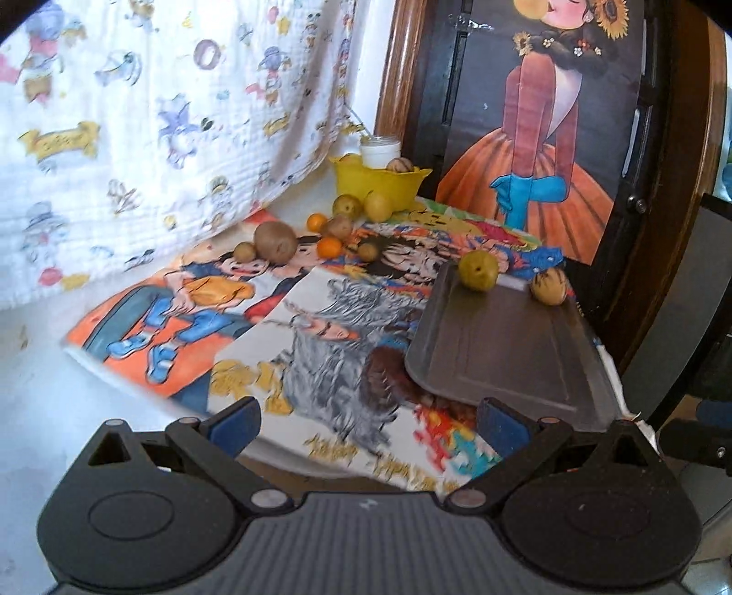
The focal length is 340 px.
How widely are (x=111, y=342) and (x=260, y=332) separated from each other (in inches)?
5.23

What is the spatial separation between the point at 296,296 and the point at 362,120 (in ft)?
2.012

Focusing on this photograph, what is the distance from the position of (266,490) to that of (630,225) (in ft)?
4.150

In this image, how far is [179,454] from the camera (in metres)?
0.074

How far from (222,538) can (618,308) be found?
1.276m

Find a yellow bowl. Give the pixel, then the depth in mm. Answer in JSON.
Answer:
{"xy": [380, 186], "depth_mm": 605}

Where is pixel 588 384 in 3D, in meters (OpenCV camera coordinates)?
(0.220, 0.067, 0.284)

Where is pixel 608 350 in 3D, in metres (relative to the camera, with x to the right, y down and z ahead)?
(0.840, 0.118, 0.966)

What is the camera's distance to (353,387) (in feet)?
0.767

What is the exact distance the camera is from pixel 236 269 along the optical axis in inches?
14.76

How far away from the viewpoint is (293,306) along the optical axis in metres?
0.322

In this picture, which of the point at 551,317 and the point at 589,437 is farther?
the point at 551,317

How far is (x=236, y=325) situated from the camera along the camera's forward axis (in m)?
0.279

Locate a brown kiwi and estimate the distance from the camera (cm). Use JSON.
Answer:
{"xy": [275, 241], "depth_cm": 37.6}

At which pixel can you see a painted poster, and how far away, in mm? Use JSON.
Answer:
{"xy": [540, 137], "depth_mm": 823}

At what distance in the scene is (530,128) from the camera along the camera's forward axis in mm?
816

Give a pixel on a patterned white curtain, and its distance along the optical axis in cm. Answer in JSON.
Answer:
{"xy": [137, 137], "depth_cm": 20.4}

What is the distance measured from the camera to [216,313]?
289mm

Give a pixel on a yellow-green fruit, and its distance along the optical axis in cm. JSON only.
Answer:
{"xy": [478, 270], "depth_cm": 40.1}

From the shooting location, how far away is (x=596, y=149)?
786 mm

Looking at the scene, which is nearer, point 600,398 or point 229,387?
point 229,387

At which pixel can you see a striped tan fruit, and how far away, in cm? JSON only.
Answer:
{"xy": [550, 286], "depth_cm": 40.1}

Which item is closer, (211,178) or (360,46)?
(211,178)
